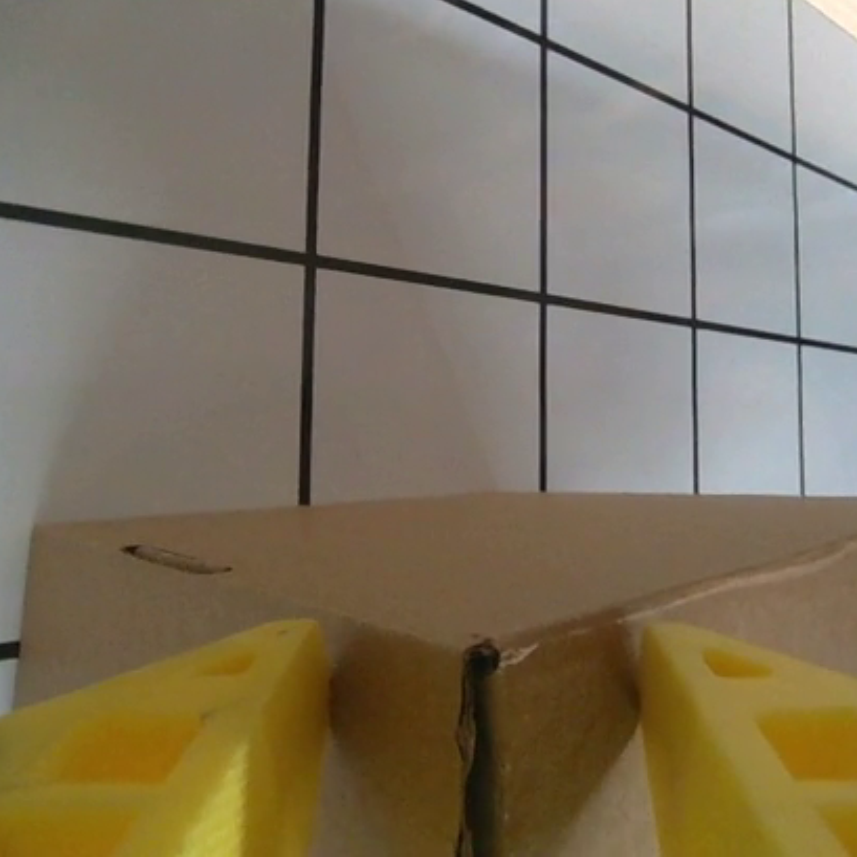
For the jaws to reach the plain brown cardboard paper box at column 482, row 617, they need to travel 0.1 centimetres to the right, 0.8 centimetres up and 0.1 centimetres back.
